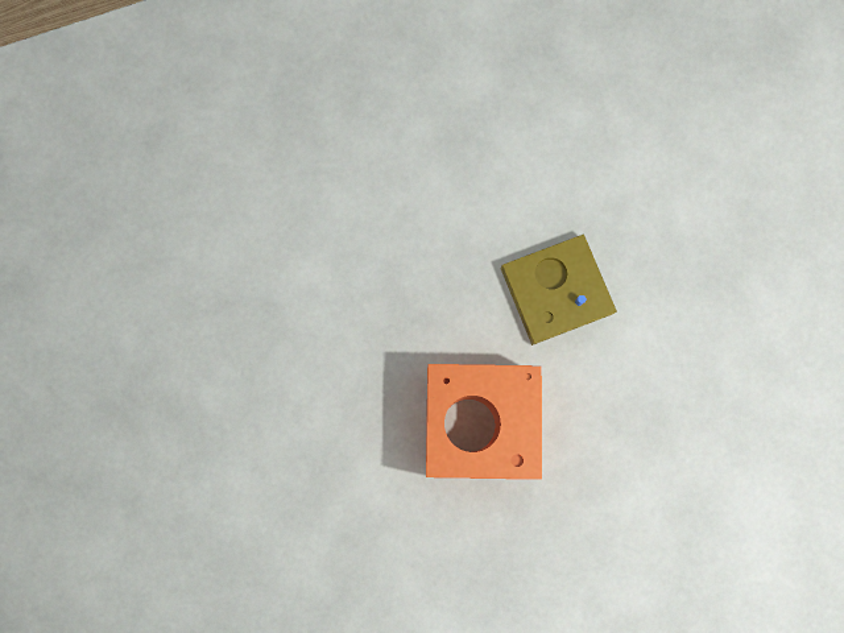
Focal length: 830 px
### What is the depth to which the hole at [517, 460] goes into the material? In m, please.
0.004

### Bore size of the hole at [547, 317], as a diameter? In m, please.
0.008

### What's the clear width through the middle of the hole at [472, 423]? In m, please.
0.037

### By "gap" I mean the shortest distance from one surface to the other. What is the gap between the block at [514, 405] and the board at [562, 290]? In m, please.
0.019

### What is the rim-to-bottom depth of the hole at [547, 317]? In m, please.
0.003

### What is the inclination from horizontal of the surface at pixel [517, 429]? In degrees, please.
0

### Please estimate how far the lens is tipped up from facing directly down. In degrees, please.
9

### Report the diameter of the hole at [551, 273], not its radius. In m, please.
0.023

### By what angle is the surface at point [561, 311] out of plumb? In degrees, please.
90

